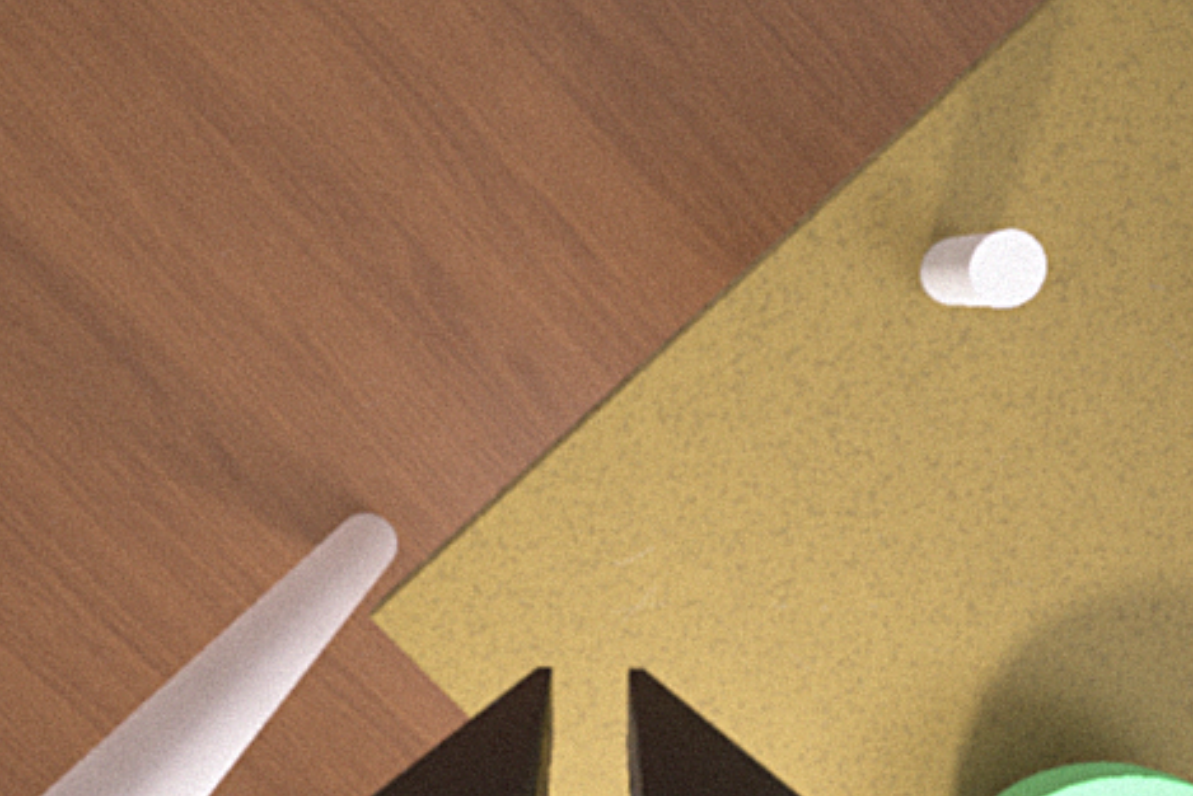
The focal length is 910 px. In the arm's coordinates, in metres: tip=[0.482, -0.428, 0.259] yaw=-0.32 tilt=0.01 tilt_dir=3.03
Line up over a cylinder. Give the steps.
Cylinder: pixel (985, 268)
Spot straight below the gripper: (600, 420)
Error right in the image ≈ 0.173 m
Error up in the image ≈ 0.081 m
Image right, in the arm's axes = (cos(yaw), sin(yaw)) = (cos(-0.32), sin(-0.32)) = (0.949, -0.315)
Image up, in the arm's axes = (-sin(yaw), cos(yaw)) = (0.315, 0.949)
Move = error right × image right + error up × image up = 0.173 × (0.949, -0.315) + 0.081 × (0.315, 0.949) = (0.190, 0.022) m
Target = tip + move = (0.482, -0.428) + (0.190, 0.022) = (0.672, -0.406) m
Length of the move = √(0.190² + 0.022²) = 0.191 m
Lined up already (within 0.02 m)? 0.191 ≥ 0.02, so no
